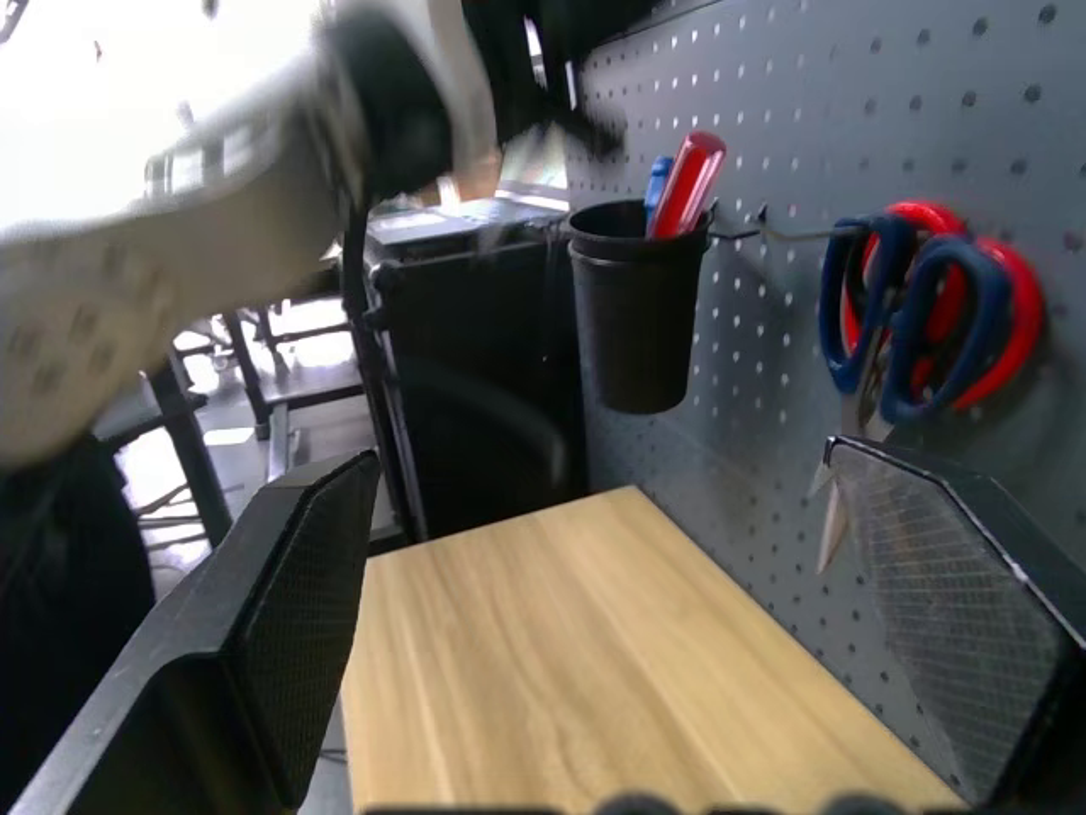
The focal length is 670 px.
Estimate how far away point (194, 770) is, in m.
0.063
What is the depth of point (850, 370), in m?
0.306
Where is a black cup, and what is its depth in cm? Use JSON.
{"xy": [637, 303], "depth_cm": 37.5}
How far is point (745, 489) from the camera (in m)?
0.454
